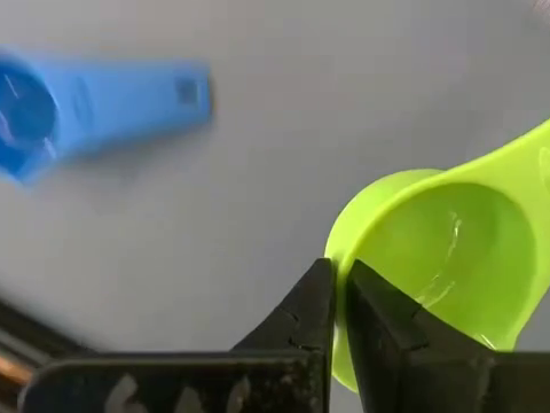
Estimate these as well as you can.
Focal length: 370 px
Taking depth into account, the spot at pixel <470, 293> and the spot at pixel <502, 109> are 13 cm apart.
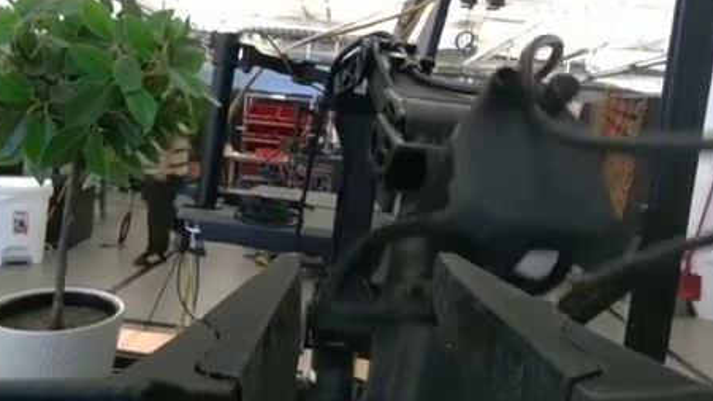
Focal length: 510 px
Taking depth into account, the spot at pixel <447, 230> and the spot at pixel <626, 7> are 485 cm apart.
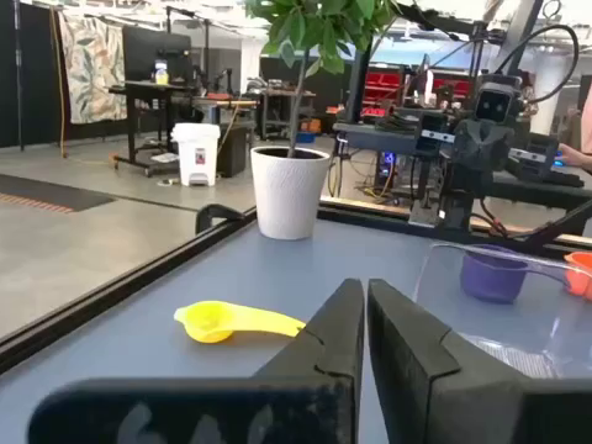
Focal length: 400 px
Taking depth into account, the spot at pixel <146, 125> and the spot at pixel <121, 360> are 550 cm apart.
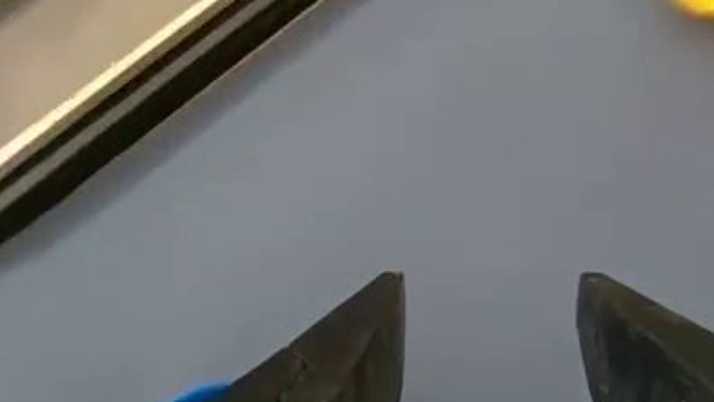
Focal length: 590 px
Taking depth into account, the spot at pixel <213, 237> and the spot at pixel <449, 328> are 12 cm apart.
